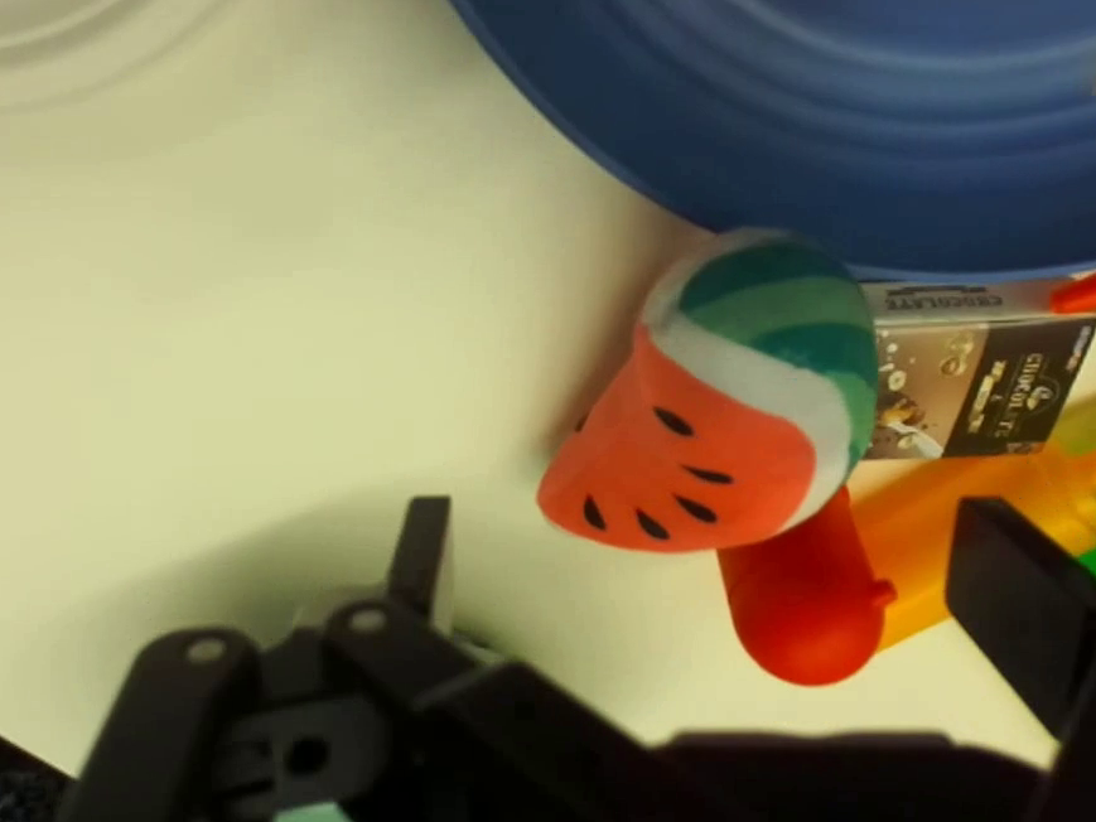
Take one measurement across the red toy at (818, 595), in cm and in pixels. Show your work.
Physical size ≈ 4.1 cm
Endpoints: (737, 634), (872, 570)
Apparent size = √((872 − 737)² + (634 − 570)²) = 149 px
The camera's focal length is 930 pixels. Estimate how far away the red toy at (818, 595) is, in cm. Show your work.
Depth = focal length × physical size / apparent size = 930 × 4.1 / 149 = 25.6 cm
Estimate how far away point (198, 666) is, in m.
0.10
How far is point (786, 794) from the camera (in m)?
0.09
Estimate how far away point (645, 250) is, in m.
0.23
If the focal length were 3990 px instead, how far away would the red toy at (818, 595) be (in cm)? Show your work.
Depth = focal length × physical size / apparent size = 3990 × 4.1 / 149 = 109.8 cm
